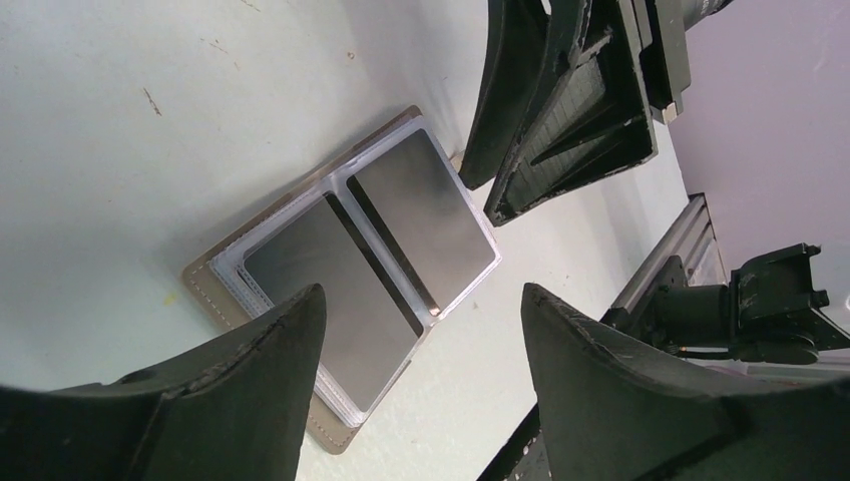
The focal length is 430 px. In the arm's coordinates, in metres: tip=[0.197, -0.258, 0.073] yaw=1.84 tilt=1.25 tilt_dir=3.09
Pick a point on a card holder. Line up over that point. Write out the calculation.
Card holder: at (376, 232)
Going straight down, the gripper lands at: (336, 304)
Gap right in the picture ≈ 0.019 m
Gap up in the picture ≈ 0.036 m
Picture right, in the arm's axes = (cos(yaw), sin(yaw)) = (cos(1.84), sin(1.84)) = (-0.266, 0.964)
Picture up, in the arm's axes = (-sin(yaw), cos(yaw)) = (-0.964, -0.266)
Move = gap right × picture right + gap up × picture up = 0.019 × (-0.266, 0.964) + 0.036 × (-0.964, -0.266) = (-0.040, 0.009) m
Target = tip + move = (0.197, -0.258) + (-0.040, 0.009) = (0.157, -0.249) m
Length of the move = √((-0.040)² + 0.009²) = 0.041 m
Lined up already (within 0.02 m)? 0.041 ≥ 0.02, so no
